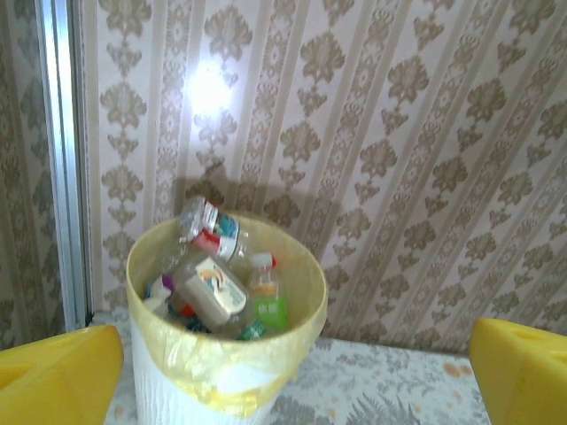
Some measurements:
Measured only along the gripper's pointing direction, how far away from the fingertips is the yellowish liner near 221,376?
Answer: About 0.177 m
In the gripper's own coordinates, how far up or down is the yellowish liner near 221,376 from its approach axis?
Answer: Down by 0.237 m
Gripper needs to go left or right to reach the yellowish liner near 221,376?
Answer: Left
